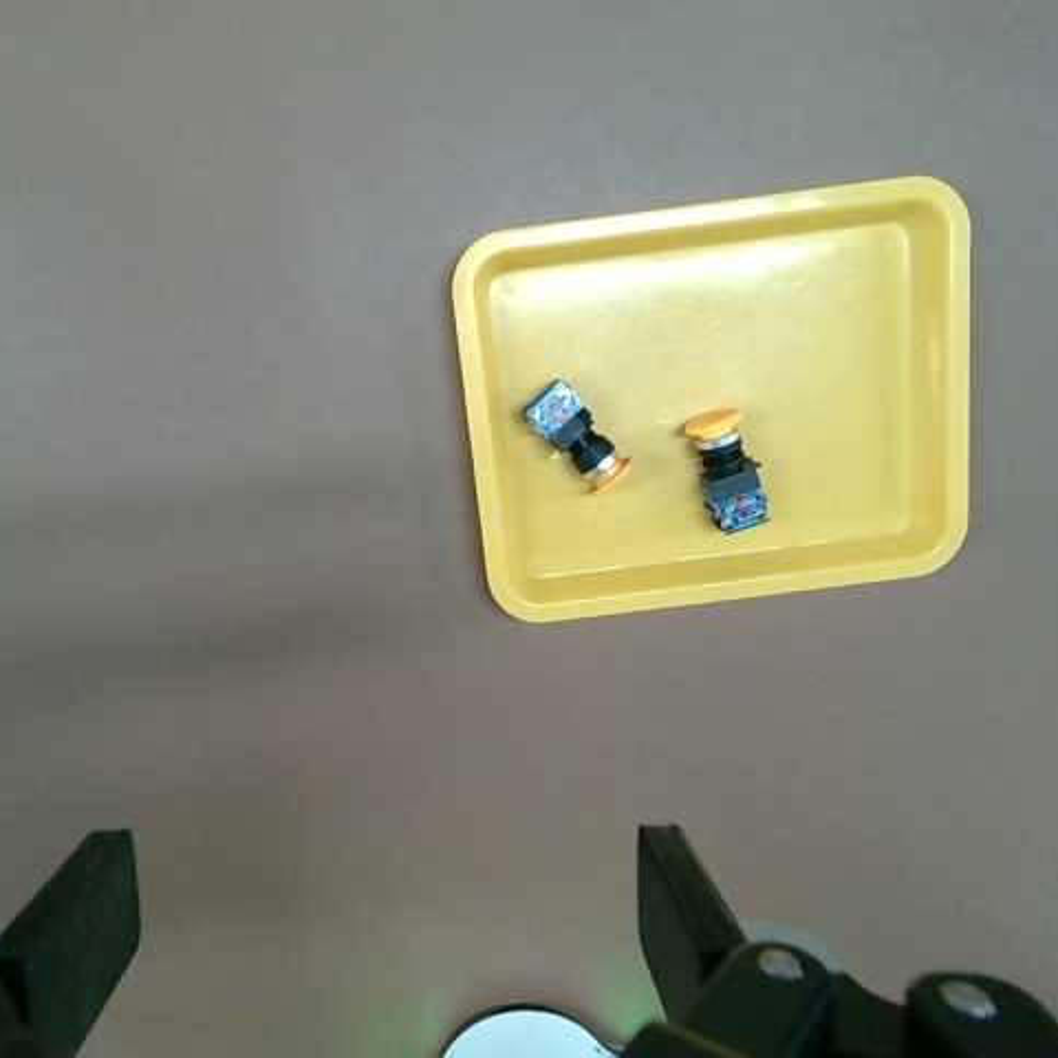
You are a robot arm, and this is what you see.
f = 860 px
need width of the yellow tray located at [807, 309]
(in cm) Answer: 33.1
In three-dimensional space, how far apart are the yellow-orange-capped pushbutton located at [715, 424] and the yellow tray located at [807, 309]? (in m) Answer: 0.102
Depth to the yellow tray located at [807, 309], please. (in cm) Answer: 57.7
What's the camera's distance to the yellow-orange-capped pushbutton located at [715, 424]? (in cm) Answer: 57.4
